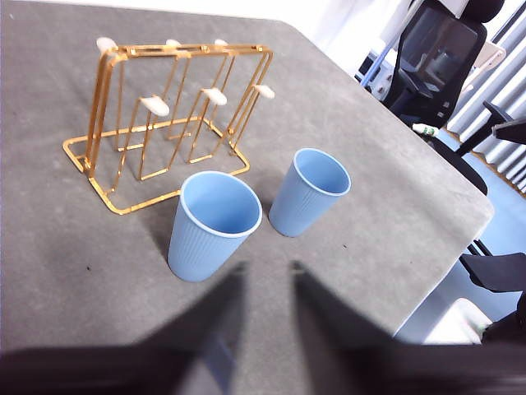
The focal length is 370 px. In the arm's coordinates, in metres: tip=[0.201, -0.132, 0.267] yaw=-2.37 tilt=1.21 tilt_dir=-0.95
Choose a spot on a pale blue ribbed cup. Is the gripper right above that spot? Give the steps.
Pale blue ribbed cup: pixel (218, 214)
Spot straight below the gripper: below the image
Error right in the image ≈ 0.018 m
Error up in the image ≈ 0.216 m
Image right, in the arm's axes = (cos(yaw), sin(yaw)) = (cos(-2.37), sin(-2.37)) = (-0.717, -0.697)
Image up, in the arm's axes = (-sin(yaw), cos(yaw)) = (0.697, -0.717)
Move = error right · image right + error up · image up = 0.018 · (-0.717, -0.697) + 0.216 · (0.697, -0.717) = (0.138, -0.167) m
Goal = tip + move = (0.201, -0.132) + (0.138, -0.167) = (0.339, -0.299) m
Length of the move = √(0.138² + (-0.167)²) = 0.217 m
Lined up (within 0.02 m)? 0.217 ≥ 0.02, so no
